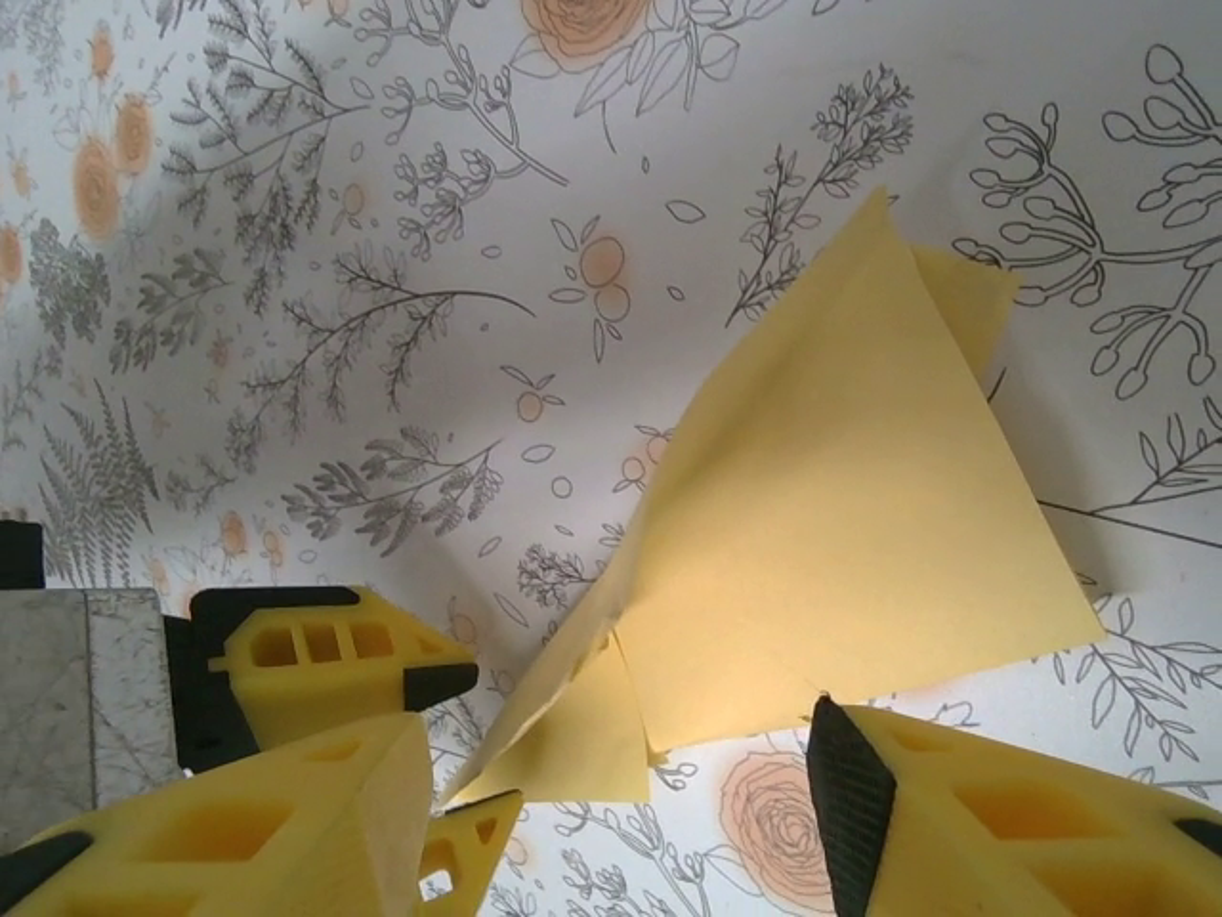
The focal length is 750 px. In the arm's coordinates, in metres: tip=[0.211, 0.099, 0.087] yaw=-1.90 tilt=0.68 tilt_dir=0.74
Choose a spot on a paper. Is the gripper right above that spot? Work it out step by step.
Paper: at (846, 539)
Where the gripper would land: (829, 589)
Offset right in the image ≈ 0.004 m
Offset up in the image ≈ 0.011 m
Image right, in the arm's axes = (cos(yaw), sin(yaw)) = (cos(-1.90), sin(-1.90)) = (-0.323, -0.946)
Image up, in the arm's axes = (-sin(yaw), cos(yaw)) = (0.946, -0.323)
Move = offset right * image right + offset up * image up = 0.004 * (-0.323, -0.946) + 0.011 * (0.946, -0.323) = (0.009, -0.007) m
New position = tip + move = (0.211, 0.099) + (0.009, -0.007) = (0.220, 0.092) m
Length of the move = sqrt(0.009^2 + (-0.007)^2) = 0.011 m
Lined up (within 0.02 m)? 0.011 < 0.02, so yes
